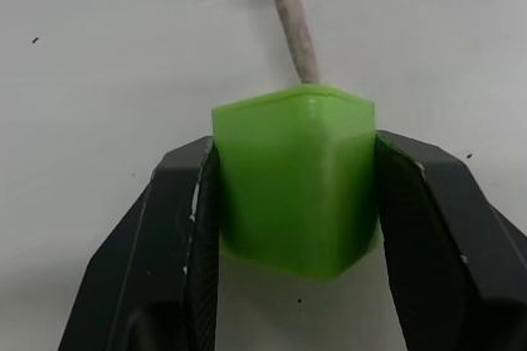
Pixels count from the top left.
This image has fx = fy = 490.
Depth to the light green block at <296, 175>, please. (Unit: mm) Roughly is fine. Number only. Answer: 81
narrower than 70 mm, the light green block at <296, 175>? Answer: yes
